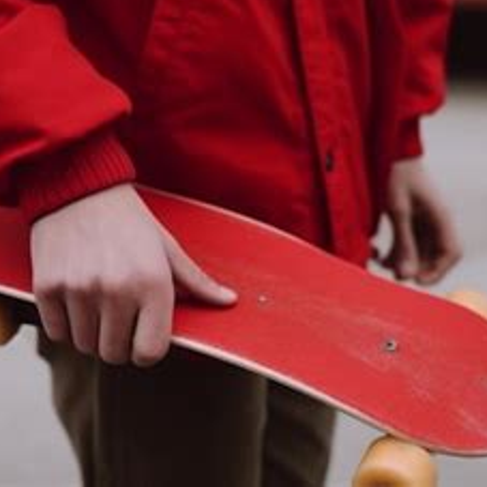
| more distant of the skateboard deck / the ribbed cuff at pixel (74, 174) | the skateboard deck |
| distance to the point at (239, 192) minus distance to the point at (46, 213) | 21.6 cm |
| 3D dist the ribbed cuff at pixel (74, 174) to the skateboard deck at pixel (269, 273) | 24.7 cm |
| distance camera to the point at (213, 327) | 123.8 cm |
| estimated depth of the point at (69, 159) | 115.7 cm |
